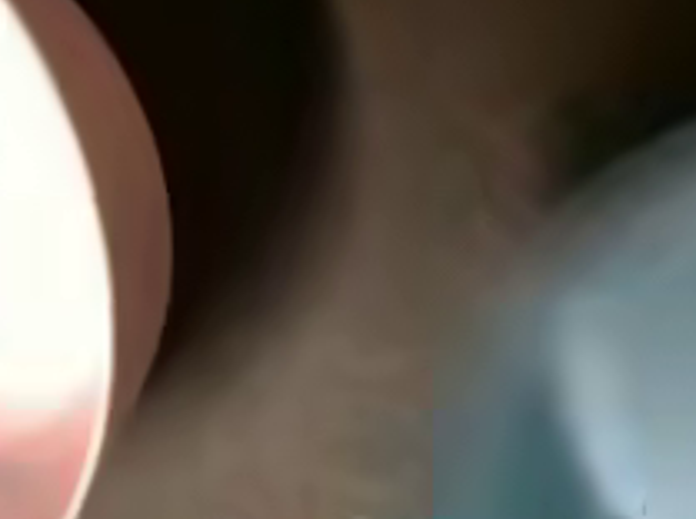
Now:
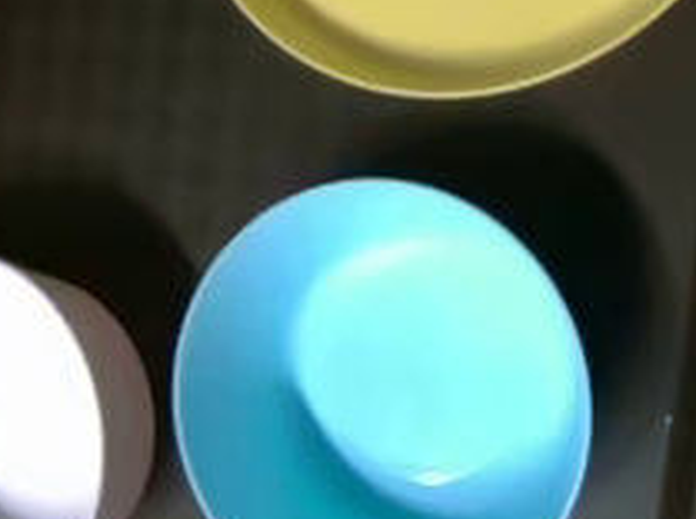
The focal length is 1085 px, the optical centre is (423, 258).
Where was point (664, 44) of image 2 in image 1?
out of view
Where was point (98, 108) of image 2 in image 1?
out of view
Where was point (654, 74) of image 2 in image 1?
out of view
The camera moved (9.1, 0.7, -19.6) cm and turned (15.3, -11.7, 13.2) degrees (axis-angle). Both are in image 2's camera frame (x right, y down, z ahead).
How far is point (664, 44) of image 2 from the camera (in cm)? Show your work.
Same point in image 1: out of view, so can't triangulate
Estimated depth ≈ 30.5 cm
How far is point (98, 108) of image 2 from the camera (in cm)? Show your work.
Same point in image 1: out of view, so can't triangulate
Estimated depth ≈ 37.2 cm
